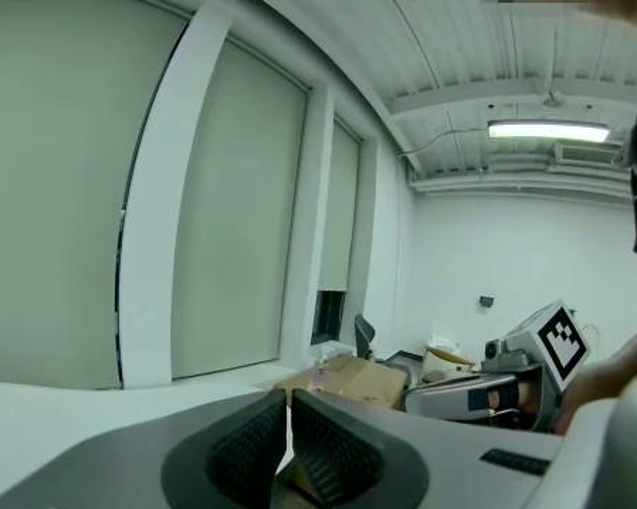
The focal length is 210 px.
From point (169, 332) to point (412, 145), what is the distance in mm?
2950

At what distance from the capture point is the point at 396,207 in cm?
251.0

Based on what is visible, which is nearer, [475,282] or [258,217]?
[258,217]

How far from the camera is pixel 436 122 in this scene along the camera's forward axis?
2.089 meters

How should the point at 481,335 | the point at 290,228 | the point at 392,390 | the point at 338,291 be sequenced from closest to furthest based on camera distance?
the point at 392,390 < the point at 290,228 < the point at 338,291 < the point at 481,335

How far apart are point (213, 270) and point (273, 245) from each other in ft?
1.434

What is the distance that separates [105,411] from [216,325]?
2.318 feet

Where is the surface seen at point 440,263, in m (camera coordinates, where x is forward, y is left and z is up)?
(2.875, -1.710, -0.089)

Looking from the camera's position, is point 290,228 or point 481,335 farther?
point 481,335

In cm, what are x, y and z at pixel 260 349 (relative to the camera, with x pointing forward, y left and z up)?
(131.2, 38.2, -64.1)

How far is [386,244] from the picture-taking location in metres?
2.295

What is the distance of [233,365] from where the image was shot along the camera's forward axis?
1147mm

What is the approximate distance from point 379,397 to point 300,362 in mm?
608

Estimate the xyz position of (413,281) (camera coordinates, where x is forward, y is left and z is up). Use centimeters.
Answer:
(301.9, -137.9, -36.6)

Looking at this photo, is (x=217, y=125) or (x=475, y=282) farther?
(x=475, y=282)

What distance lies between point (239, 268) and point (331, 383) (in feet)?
2.662

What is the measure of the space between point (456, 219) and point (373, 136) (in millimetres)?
1671

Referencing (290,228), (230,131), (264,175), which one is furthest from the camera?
(290,228)

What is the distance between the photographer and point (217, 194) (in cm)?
106.5

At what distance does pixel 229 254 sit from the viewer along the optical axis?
1129 mm

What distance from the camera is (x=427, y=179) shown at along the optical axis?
276.1cm

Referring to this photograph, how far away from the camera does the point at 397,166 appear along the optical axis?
2.581 m

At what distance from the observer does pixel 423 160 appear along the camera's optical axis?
9.216 ft
